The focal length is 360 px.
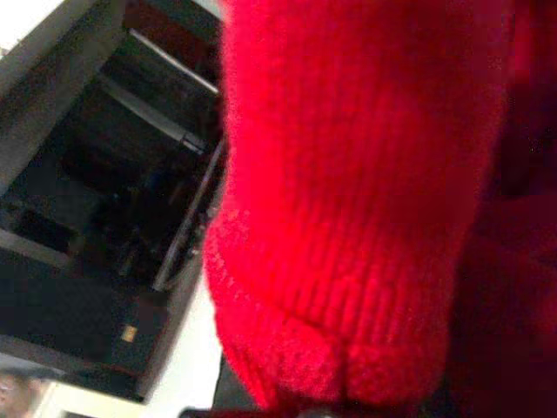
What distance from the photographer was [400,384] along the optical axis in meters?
0.069

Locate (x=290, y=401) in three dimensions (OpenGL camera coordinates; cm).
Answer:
(0.2, -3.7, -6.8)

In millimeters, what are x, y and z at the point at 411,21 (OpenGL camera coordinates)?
(28, 41, -77)

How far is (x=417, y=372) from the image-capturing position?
0.070 metres

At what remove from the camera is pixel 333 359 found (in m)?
0.063

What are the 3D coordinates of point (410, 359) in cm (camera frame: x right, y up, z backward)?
(2.5, -2.9, -6.9)

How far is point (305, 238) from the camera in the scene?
0.065 metres

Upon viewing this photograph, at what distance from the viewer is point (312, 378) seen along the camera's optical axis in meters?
0.063

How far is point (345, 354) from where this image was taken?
0.217 feet

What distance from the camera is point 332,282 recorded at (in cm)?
6.6

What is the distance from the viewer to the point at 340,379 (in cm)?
6.8

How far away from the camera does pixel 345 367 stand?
6.6 cm
